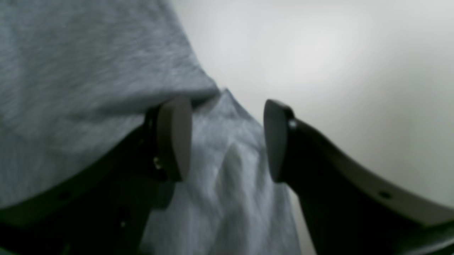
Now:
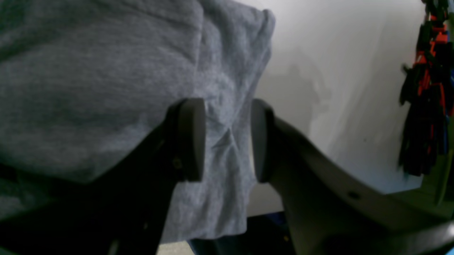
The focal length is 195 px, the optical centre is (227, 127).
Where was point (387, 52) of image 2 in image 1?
out of view
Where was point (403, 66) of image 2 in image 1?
out of view
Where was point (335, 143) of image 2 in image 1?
out of view
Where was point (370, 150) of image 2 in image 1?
out of view
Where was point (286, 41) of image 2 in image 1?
out of view
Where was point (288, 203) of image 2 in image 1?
on the gripper
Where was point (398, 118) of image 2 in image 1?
out of view
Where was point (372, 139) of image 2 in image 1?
out of view
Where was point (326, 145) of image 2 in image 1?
out of view
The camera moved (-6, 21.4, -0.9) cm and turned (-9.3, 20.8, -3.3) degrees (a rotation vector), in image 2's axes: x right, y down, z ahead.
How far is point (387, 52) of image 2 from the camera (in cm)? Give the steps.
In image 1: out of view, so can't triangulate
Estimated depth ≈ 36.7 cm
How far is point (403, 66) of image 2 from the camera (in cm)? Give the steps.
In image 1: out of view, so can't triangulate
Estimated depth ≈ 41.7 cm
